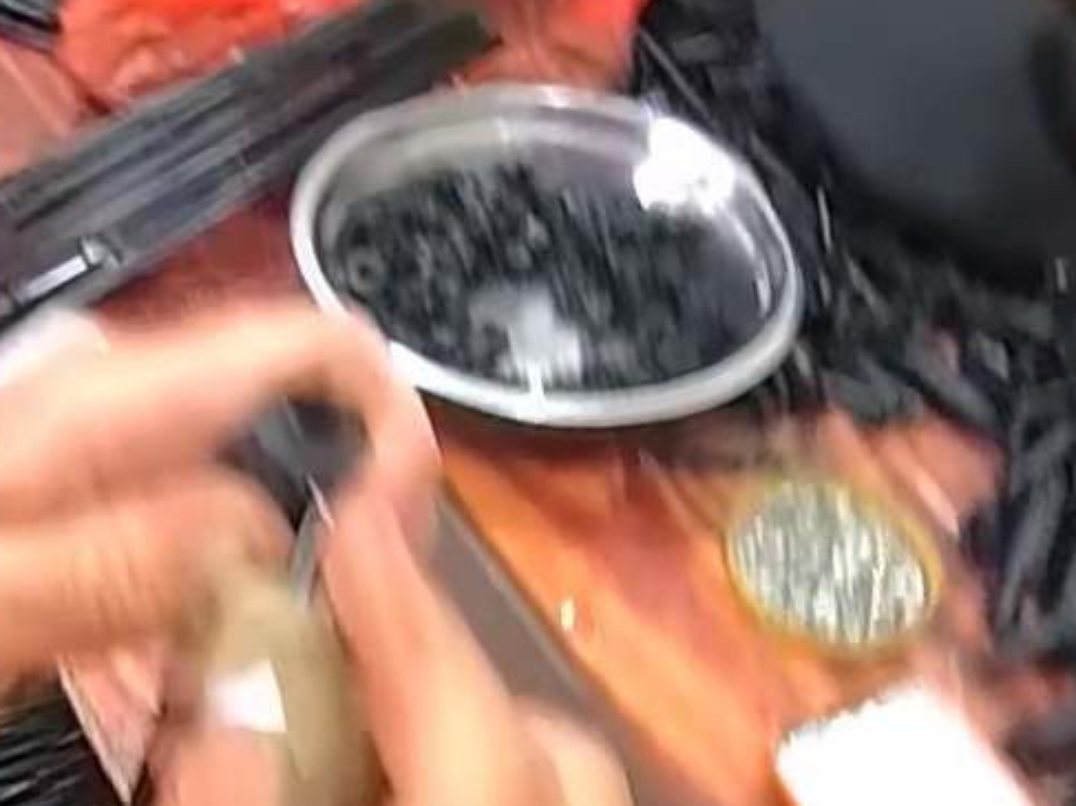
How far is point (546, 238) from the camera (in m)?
0.53
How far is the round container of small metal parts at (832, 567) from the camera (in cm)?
50.5
